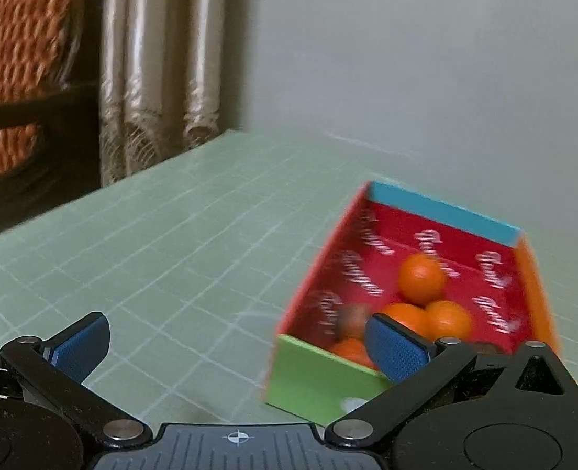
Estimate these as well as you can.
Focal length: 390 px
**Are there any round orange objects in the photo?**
Yes, there are some round orange objects.

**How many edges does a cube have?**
Twelve edges

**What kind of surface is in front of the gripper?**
It is a flat, pale grey-green tabletop.

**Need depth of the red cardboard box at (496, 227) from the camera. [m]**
Approx. 0.336 m.

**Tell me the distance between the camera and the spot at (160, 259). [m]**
Approx. 0.307 m.

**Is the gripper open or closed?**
It is open.

